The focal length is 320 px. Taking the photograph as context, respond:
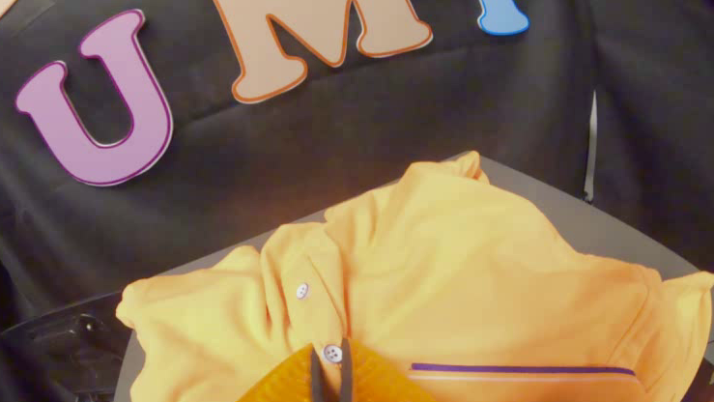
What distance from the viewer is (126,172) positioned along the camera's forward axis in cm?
43.9

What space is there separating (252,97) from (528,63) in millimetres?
588

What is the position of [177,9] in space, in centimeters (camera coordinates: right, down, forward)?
(-26.0, -34.1, 33.2)

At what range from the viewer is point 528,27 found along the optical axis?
0.529 metres

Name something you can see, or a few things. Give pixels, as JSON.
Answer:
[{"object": "orange shirt", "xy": [482, 266]}]

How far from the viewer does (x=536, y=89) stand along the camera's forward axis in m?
0.611

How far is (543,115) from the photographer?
2.141 feet

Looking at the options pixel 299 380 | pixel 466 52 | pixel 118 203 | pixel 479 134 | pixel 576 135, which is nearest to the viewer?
pixel 299 380

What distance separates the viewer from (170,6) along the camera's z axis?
12.81 inches

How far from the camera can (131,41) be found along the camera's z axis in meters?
0.330

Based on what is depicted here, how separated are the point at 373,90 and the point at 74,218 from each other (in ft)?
2.055

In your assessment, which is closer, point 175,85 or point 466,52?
point 175,85

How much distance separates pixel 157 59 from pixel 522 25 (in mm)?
710

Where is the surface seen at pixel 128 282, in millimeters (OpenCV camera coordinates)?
(-481, 191, 522)

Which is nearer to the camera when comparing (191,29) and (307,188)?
(191,29)

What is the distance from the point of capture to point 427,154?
1.976 feet

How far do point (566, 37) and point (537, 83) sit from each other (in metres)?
0.213

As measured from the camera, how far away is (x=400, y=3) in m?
0.437
